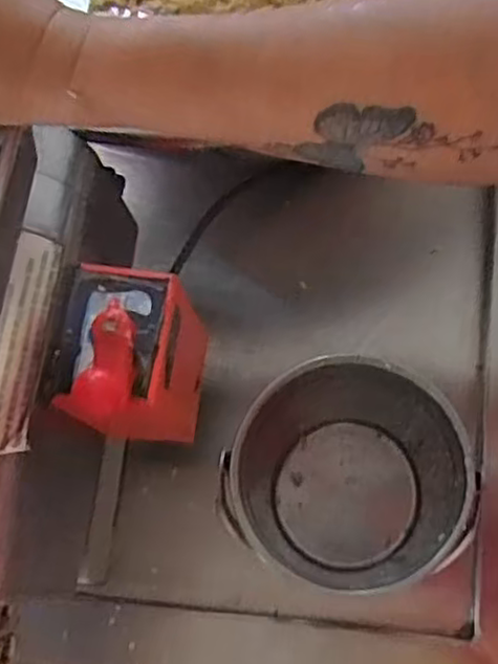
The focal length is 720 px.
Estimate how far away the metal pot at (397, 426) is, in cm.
46.8
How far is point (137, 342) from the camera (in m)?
0.361
